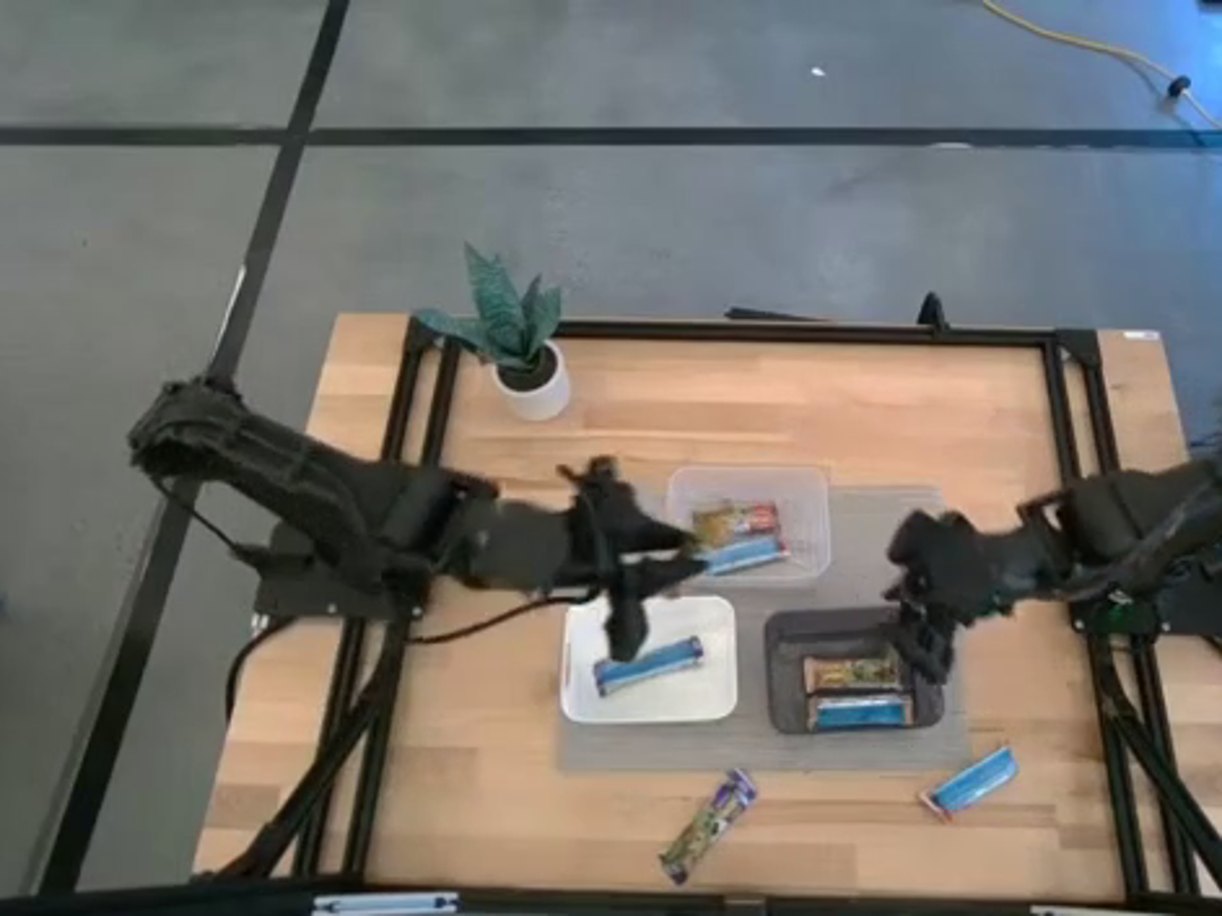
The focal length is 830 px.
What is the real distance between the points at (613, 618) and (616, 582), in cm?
4.3
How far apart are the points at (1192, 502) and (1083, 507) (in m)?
0.08
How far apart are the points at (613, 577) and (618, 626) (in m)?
0.06
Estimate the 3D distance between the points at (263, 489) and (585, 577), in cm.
34.8
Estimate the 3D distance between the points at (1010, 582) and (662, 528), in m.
0.30
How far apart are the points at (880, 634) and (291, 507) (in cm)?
59.7
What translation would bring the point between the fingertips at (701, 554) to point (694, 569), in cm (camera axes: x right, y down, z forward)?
-0.6, 1.2, -1.8
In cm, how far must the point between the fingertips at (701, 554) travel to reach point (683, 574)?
3.0
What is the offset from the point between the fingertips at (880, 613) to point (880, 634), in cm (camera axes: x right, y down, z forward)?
-0.5, 1.5, -2.8
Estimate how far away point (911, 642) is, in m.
0.71
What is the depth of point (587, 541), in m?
0.66
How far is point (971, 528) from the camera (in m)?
0.82
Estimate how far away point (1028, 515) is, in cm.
66.9
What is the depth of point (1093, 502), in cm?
64.8
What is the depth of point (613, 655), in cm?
66.9
